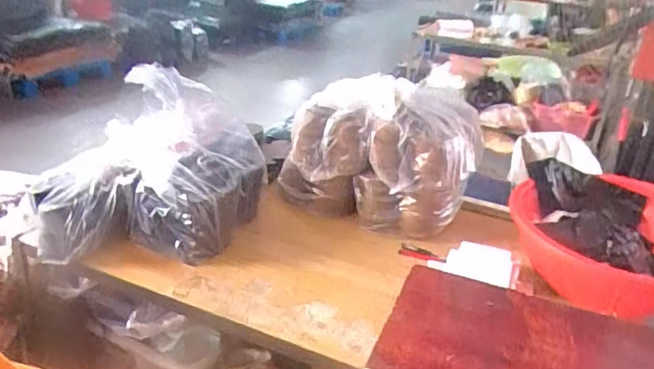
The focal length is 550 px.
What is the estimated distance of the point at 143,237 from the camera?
3.423ft

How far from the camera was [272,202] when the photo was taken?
51.19 inches

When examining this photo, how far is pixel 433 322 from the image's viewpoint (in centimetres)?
59.6

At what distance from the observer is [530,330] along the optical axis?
59.4 centimetres

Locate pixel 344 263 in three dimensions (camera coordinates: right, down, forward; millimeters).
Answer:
(35, 158, 1093)

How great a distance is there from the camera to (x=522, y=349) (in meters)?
0.57

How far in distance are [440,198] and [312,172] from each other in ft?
0.91

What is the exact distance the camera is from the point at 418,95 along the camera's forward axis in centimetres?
115.5

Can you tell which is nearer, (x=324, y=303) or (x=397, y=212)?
(x=324, y=303)

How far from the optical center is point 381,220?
3.905ft

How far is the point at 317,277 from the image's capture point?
3.412 ft

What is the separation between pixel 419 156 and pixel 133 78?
573mm

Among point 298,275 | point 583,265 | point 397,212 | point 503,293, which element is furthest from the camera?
point 397,212

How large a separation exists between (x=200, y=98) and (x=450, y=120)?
534mm

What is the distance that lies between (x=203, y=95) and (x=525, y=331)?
30.85 inches

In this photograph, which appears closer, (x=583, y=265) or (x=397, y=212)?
(x=583, y=265)

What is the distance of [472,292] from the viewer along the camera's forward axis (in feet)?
2.14

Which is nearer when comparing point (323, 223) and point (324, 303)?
point (324, 303)

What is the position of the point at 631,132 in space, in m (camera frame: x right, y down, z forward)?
(1.202, -0.204, 2.150)

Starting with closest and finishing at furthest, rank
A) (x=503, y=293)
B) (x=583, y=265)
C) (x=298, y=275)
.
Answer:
(x=503, y=293), (x=583, y=265), (x=298, y=275)

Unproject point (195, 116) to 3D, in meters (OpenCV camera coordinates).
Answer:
(-0.268, -0.138, 1.114)

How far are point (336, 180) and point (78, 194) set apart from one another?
20.07 inches

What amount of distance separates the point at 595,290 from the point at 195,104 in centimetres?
83.3
